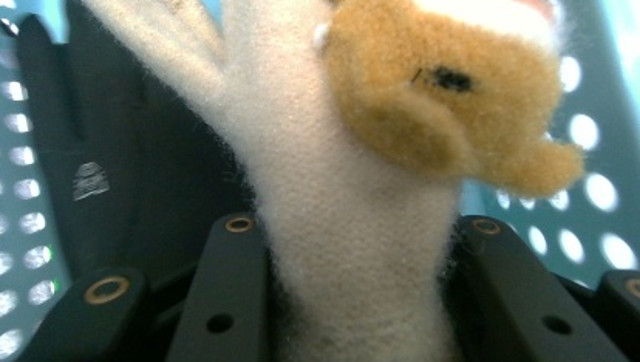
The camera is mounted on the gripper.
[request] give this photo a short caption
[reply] fuzzy cream glove with a brown animal head
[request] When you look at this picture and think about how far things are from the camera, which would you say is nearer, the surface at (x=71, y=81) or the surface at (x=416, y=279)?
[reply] the surface at (x=416, y=279)
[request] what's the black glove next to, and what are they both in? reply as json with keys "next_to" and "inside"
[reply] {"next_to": "cream knitted glove", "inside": "teal basket with holes"}
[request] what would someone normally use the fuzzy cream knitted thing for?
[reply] keeping a hand warm
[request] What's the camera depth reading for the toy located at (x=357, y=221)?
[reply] 2.6 inches
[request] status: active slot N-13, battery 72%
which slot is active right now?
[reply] the active slot is N-13.
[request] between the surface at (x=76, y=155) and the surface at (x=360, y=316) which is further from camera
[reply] the surface at (x=76, y=155)
